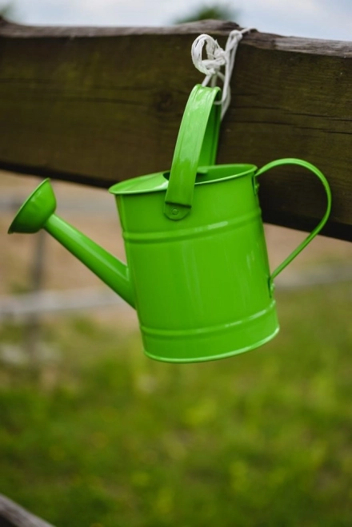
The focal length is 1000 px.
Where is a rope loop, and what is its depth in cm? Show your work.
Location: (218, 61)
Edges: (217, 41), (222, 118)
Apparent size = sqrt((222 - 217)^2 + (118 - 41)^2) = 77 px
Actual size ≈ 5.9 cm
Depth = focal length * actual size / apparent size = 1000 * 5.9 / 77 = 76.6 cm
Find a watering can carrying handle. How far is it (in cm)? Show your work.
Location: (193, 149)
Edges: (174, 219), (210, 89)
Apparent size = sqrt((210 - 174)^2 + (219 - 89)^2) = 135 px
Actual size ≈ 9.5 cm
Depth = focal length * actual size / apparent size = 1000 * 9.5 / 135 = 70.4 cm
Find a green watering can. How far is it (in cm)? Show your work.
Location: (186, 245)
Edges: (155, 173), (234, 353)
Apparent size = sqrt((234 - 155)^2 + (353 - 173)^2) = 197 px
Actual size ≈ 14.5 cm
Depth = focal length * actual size / apparent size = 1000 * 14.5 / 197 = 73.6 cm
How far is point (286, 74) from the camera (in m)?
0.75
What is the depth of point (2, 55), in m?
0.96
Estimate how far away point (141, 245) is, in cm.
74.0
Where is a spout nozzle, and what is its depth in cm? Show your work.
Location: (35, 210)
Edges: (10, 233), (51, 187)
Apparent size = sqrt((51 - 10)^2 + (233 - 187)^2) = 62 px
Actual size ≈ 4.8 cm
Depth = focal length * actual size / apparent size = 1000 * 4.8 / 62 = 77.4 cm
